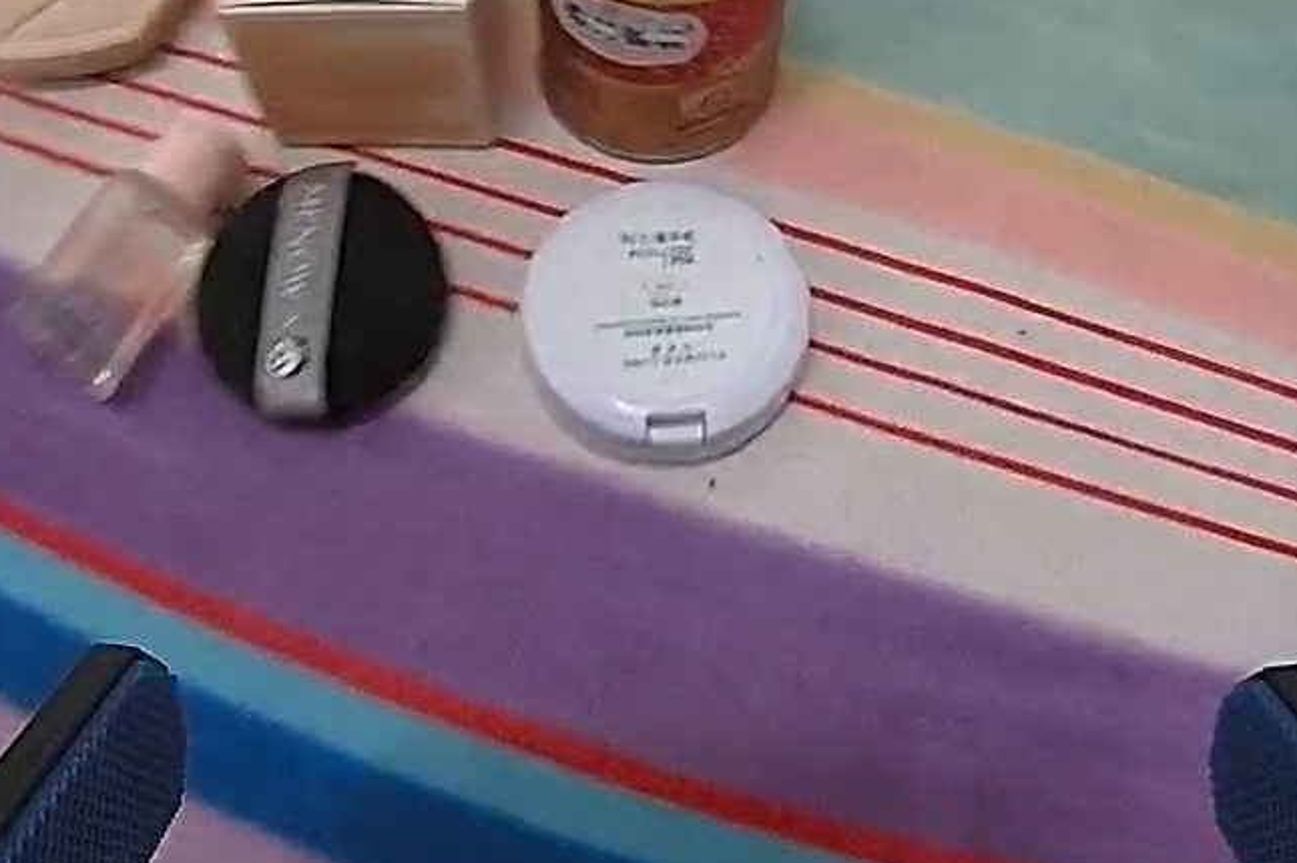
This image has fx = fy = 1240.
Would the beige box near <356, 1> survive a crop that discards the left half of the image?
no

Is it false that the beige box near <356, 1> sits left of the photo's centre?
no

